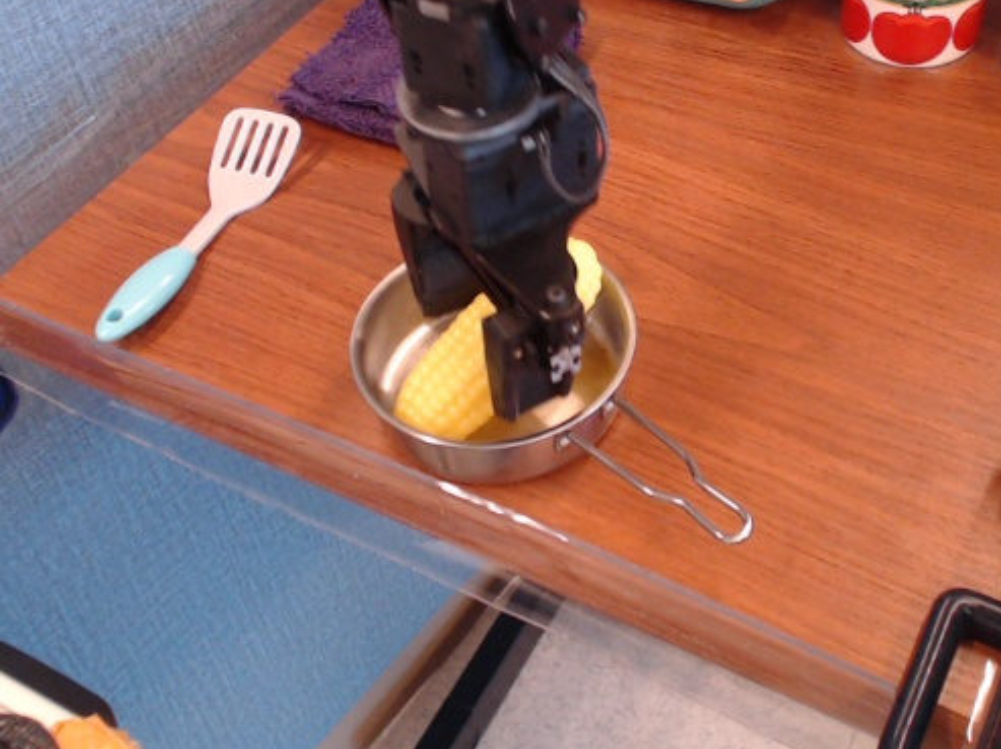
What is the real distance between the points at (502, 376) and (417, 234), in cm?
6.2
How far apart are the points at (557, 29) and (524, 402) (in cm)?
12.6
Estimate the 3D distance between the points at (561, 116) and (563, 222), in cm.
3.6
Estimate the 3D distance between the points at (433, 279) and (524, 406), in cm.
5.7
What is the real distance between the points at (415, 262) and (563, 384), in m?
0.065
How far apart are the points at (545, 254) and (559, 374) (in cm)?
3.6
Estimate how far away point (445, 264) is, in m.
0.420
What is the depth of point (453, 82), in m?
0.328
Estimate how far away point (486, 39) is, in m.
0.315
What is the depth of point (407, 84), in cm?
33.6
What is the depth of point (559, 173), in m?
0.364
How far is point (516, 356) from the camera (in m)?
0.365
